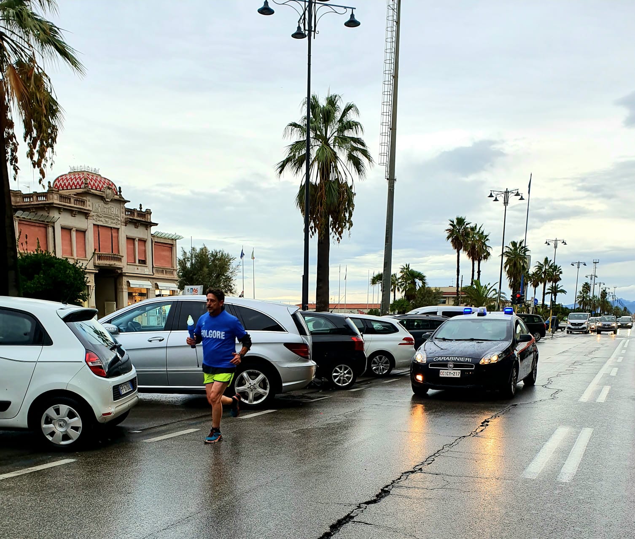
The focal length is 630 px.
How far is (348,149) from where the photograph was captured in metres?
26.1

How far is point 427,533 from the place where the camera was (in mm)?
4398

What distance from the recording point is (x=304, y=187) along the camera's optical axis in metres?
26.1

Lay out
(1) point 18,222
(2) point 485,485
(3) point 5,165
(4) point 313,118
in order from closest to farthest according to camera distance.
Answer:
(2) point 485,485 → (3) point 5,165 → (4) point 313,118 → (1) point 18,222

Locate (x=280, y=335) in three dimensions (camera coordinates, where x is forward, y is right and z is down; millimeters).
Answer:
(9906, -578, 1041)

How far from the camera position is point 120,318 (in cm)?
1025

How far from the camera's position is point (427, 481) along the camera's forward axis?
18.8ft

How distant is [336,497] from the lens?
5234 mm

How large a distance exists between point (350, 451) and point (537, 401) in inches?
209

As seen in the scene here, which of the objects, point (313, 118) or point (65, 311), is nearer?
point (65, 311)

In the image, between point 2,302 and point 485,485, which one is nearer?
point 485,485

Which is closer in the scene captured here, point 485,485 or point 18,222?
point 485,485

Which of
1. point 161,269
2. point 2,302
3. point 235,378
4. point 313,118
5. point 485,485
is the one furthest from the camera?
point 161,269

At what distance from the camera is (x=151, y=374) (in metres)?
9.77

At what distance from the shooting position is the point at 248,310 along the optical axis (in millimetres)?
10172

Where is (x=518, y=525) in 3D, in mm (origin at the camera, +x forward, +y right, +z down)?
(4562, 1450, 1849)

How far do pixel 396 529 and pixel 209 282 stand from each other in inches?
2569

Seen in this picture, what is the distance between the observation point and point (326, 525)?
455 cm

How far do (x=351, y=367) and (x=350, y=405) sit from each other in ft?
7.56

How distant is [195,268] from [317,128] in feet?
148

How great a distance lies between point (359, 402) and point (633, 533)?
672 centimetres

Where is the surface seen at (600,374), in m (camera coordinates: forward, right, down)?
(16.00, 7.16, 2.65)

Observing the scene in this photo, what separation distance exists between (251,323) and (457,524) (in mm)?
5931
